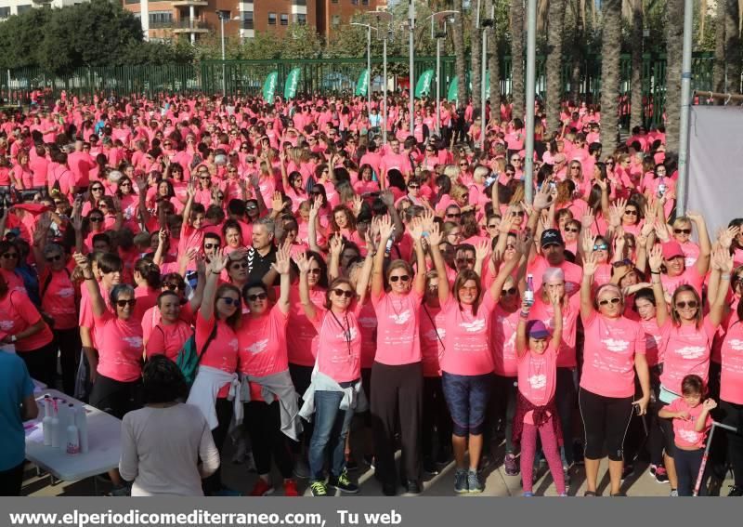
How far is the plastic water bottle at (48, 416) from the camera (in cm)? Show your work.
Endpoints: (48, 393), (48, 445)
Real span ≈ 33.8 cm
Apparent span = 445 - 393 = 52 px
Focal length ≈ 1000 px
Distance from the camera = focal length × real span / apparent span = 1000 × 33.8 / 52 = 650.0 cm
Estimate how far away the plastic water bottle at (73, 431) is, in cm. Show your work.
Endpoints: (73, 405), (73, 453)
Real span ≈ 31.2 cm
Apparent span = 453 - 405 = 48 px
Distance from the camera = focal length × real span / apparent span = 1000 × 31.2 / 48 = 650.0 cm
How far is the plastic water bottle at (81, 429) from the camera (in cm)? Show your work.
Endpoints: (80, 406), (85, 452)
Real span ≈ 29.7 cm
Apparent span = √((85 - 80)² + (452 - 406)²) = 46 px
Distance from the camera = focal length × real span / apparent span = 1000 × 29.7 / 46 = 645.7 cm
